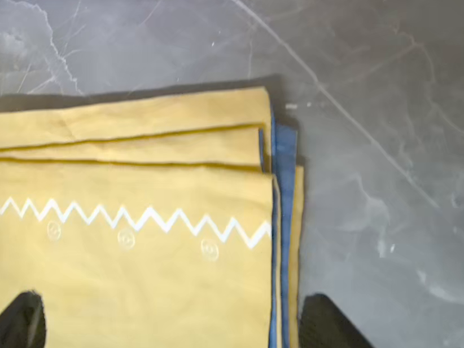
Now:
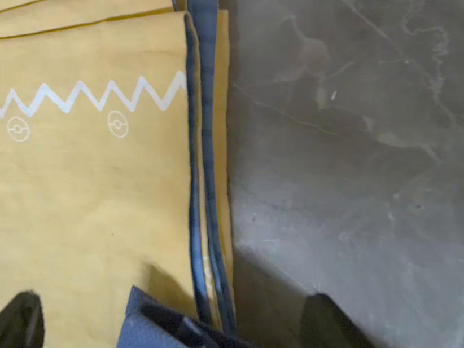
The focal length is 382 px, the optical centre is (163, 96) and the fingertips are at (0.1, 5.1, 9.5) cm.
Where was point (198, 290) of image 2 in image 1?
out of view
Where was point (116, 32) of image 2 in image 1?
[212, 178]
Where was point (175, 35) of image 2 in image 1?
[263, 193]
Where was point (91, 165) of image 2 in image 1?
[184, 278]
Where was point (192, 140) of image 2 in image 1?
[273, 276]
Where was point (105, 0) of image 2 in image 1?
[204, 148]
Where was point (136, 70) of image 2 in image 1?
[229, 211]
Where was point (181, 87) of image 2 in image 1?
[266, 234]
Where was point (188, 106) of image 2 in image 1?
[271, 249]
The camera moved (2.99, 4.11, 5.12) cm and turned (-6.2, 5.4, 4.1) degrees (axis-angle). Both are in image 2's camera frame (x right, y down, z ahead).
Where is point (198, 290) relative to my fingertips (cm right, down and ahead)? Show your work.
Same point in image 1: out of view, so can't triangulate
Depth ≈ 14.7 cm
Right of the camera ≈ 1.3 cm
Down from the camera ≈ 7.0 cm
Offset = (right, down, depth) − fingertips = (1.3, 7.0, 14.7) − (0.1, 5.1, 9.5) = (1.2, 1.9, 5.2) cm
Between the fingers? no
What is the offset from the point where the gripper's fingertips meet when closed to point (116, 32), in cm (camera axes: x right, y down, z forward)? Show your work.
Same point in image 1: (212, 178)
Lens distortion: small, but non-square pixels can throw off triangulation
Depth ≈ 15.6 cm
Right of the camera ≈ -2.0 cm
Down from the camera ≈ -2.4 cm
Offset = (right, down, depth) − fingertips = (-2.0, -2.4, 15.6) − (0.1, 5.1, 9.5) = (-2.1, -7.5, 6.1) cm
Between the fingers? no
